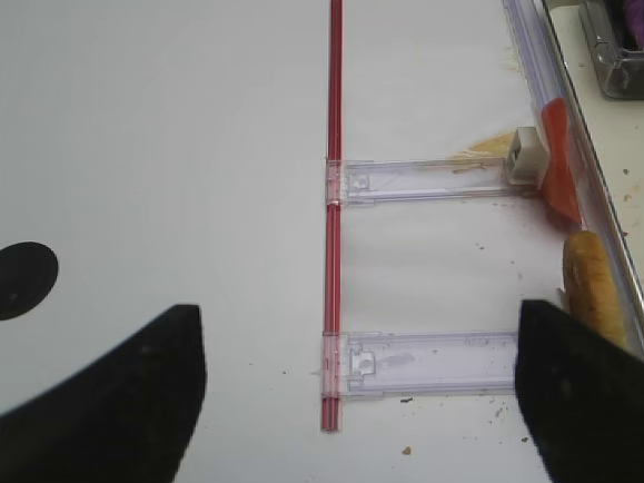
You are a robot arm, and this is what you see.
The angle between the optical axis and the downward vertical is 31 deg.
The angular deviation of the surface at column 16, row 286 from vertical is 90 deg.
